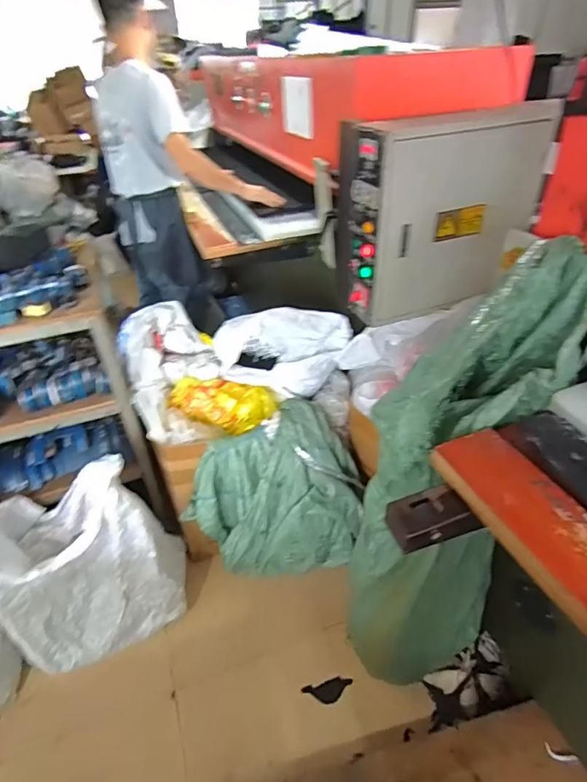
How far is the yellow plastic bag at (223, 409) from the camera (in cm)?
144.3
